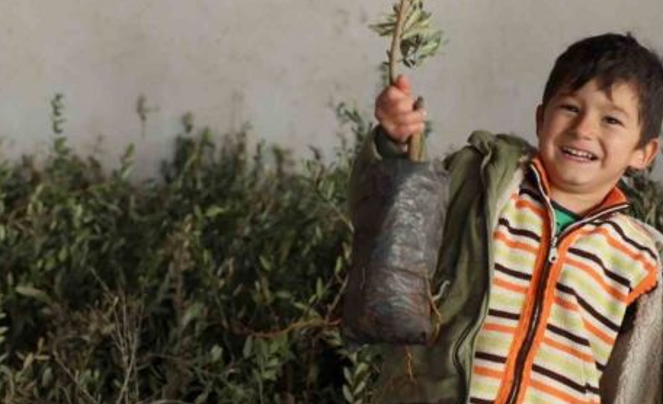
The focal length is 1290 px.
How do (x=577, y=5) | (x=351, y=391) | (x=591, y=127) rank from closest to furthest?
(x=591, y=127), (x=351, y=391), (x=577, y=5)

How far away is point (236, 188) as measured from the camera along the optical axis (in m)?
3.93

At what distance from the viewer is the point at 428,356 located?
208 centimetres

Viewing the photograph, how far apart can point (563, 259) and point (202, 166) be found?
7.05 ft

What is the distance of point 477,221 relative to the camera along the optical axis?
6.83 ft

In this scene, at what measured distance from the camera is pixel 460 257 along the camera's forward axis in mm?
2079

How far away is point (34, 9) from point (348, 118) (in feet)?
3.71

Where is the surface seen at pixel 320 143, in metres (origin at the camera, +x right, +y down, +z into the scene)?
(-0.03, -0.19, 4.13)

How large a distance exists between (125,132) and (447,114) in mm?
1050

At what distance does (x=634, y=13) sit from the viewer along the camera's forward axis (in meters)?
3.91

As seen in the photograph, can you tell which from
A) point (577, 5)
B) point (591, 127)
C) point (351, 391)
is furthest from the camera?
point (577, 5)

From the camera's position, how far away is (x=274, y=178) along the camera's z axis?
13.3ft

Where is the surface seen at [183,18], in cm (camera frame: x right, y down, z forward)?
(-48, -59, 414)

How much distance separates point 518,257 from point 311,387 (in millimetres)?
1293

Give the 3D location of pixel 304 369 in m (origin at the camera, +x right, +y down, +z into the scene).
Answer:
(-0.07, 0.42, 3.28)

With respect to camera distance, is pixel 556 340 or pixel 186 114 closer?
pixel 556 340

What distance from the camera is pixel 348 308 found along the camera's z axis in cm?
189

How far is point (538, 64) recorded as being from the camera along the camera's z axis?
3.97 metres

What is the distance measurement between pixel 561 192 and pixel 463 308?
0.27 m

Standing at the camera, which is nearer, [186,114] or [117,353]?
[117,353]

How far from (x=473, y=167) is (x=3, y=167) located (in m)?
2.26

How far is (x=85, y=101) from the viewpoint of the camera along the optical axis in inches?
165
